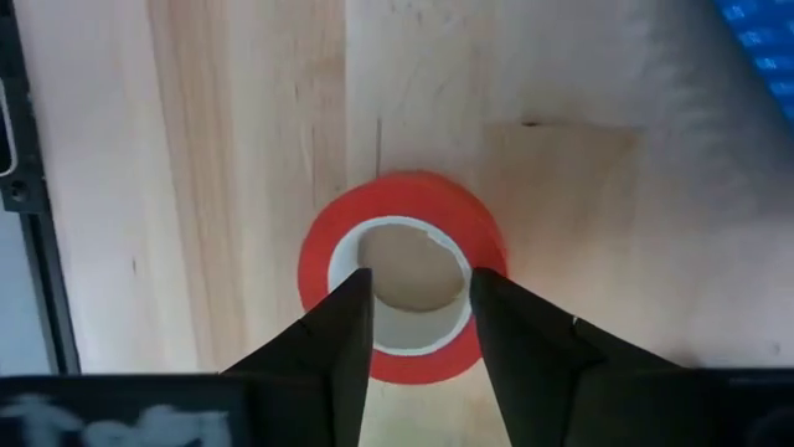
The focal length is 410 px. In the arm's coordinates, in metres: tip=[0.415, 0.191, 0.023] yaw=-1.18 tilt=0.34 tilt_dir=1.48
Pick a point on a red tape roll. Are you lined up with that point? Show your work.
Red tape roll: pixel (419, 196)
Spot straight below the gripper: (448, 270)
Error right in the picture ≈ -0.006 m
Error up in the picture ≈ 0.025 m
Picture right, in the arm's axes = (cos(yaw), sin(yaw)) = (cos(-1.18), sin(-1.18)) = (0.381, -0.925)
Picture up, in the arm's axes = (-sin(yaw), cos(yaw)) = (0.925, 0.381)
Move = error right × picture right + error up × picture up = -0.006 × (0.381, -0.925) + 0.025 × (0.925, 0.381) = (0.021, 0.015) m
Target = tip + move = (0.415, 0.191) + (0.021, 0.015) = (0.436, 0.206) m
Distance to move = √(0.021² + 0.015²) = 0.026 m
Lined up (within 0.02 m)? 0.026 ≥ 0.02, so no
